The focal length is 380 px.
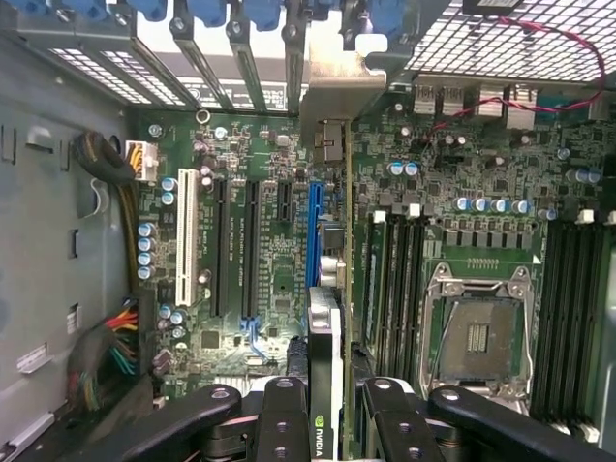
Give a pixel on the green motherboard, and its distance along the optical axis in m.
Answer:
(269, 270), 0.253 m

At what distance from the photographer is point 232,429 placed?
9.1cm

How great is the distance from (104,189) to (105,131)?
35mm

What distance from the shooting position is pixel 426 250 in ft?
0.840

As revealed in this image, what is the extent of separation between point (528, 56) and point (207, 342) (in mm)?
246

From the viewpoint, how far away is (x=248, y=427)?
9.3 cm

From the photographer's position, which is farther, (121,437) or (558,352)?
(558,352)

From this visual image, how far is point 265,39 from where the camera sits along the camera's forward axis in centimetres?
14.0

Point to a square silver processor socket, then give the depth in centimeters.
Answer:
(479, 334), 26.1 centimeters

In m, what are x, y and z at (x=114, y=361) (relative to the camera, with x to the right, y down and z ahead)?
(-0.110, 0.074, 0.214)

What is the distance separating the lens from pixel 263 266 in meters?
0.253

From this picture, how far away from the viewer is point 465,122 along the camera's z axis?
0.245 meters

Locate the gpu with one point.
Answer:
(324,338)

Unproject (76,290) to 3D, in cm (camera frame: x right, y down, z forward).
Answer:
(-11.9, 3.0, 19.4)

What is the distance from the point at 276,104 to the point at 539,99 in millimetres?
163

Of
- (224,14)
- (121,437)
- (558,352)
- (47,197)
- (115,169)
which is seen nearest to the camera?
(121,437)

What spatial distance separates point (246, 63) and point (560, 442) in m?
0.162

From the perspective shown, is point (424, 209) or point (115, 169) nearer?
point (115, 169)

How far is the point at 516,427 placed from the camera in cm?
8.3

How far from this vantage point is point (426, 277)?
25.7 cm
